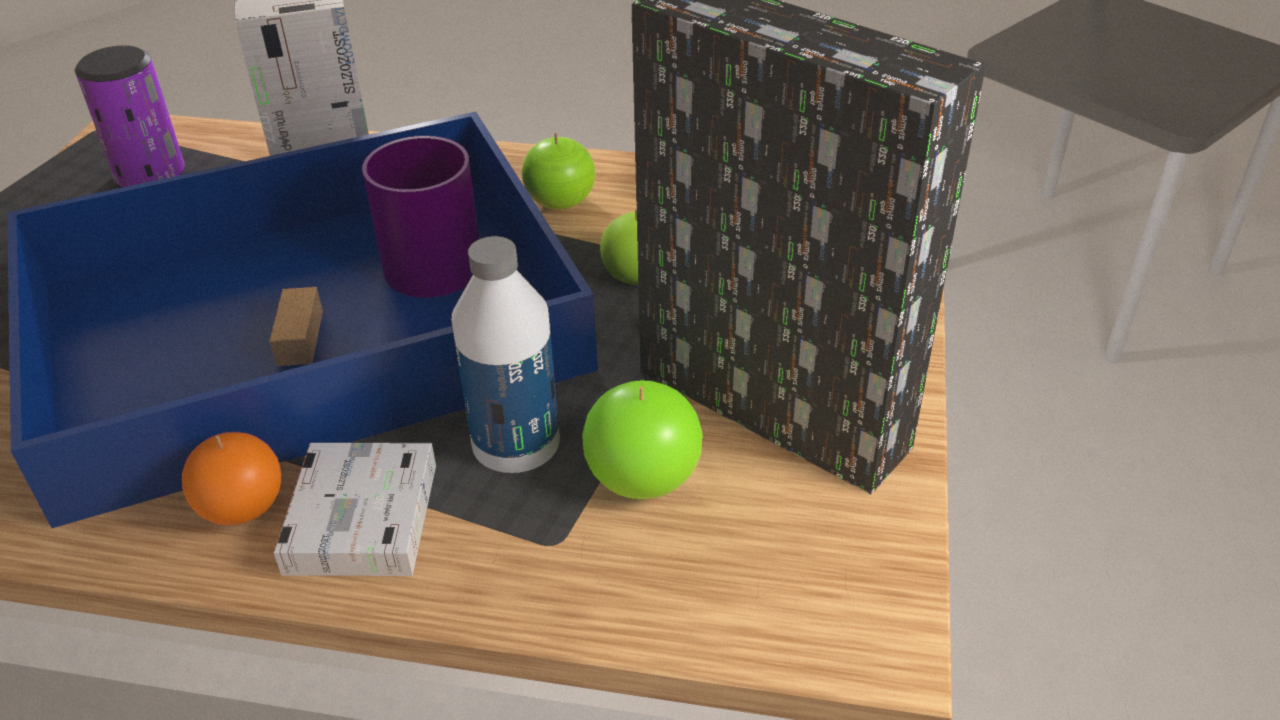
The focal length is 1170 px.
Operator: Estimate the camera's range to the box at column 796, row 220. In centimeters, please. Digits only.
Robot: 71.3
Operator: What's the depth to the can at column 130, row 114 (centimeters)? Digits only.
Robot: 106.2
Operator: distance from camera to the point at column 208, row 156 (centimeters)? Digits only.
Robot: 116.3
